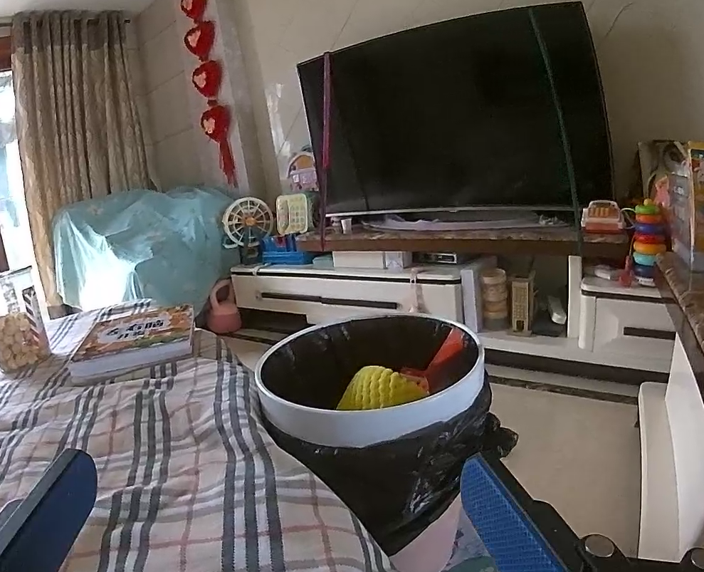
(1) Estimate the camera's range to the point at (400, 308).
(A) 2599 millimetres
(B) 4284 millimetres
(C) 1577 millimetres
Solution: C
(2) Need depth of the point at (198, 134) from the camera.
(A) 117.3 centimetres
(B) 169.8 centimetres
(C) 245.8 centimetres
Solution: C
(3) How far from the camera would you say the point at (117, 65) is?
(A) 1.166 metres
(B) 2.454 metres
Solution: B
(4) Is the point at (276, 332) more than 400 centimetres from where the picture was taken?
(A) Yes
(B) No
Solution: B
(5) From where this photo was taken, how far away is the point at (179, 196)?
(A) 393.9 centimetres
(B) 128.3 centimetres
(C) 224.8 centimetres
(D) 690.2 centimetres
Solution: C
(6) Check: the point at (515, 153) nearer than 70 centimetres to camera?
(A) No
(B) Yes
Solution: A
